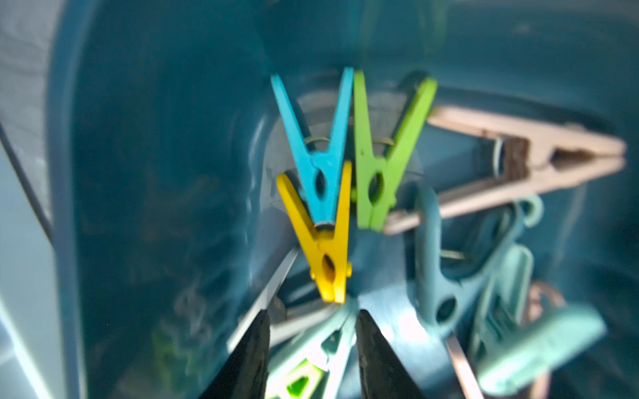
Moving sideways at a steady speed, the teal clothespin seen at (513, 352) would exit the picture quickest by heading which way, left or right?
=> right
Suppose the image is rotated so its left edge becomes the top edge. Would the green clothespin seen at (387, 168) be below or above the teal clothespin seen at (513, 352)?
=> above
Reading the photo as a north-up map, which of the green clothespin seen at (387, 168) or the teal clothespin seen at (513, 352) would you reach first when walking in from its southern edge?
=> the teal clothespin
